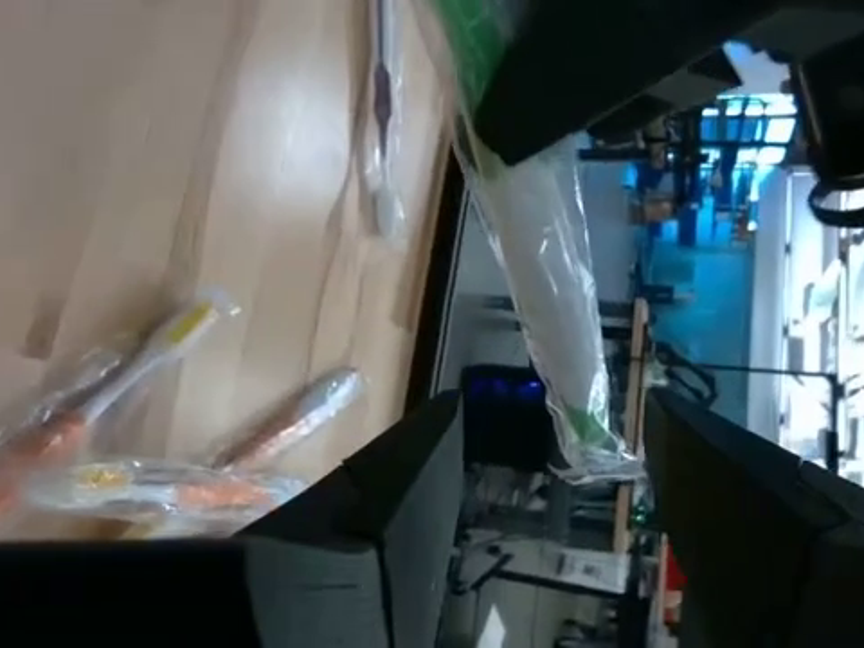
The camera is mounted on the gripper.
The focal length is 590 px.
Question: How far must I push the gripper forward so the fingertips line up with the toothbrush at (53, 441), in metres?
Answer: 0.069 m.

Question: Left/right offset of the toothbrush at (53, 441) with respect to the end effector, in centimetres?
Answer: Left: 16.2 cm.

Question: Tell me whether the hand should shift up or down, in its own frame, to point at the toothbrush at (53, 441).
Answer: Down.

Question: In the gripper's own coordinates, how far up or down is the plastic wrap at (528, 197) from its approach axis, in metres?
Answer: Up: 0.038 m.

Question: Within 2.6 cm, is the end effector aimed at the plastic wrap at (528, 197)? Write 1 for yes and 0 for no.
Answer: 0

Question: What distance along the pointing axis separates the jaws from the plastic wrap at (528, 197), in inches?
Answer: 0.6 in.

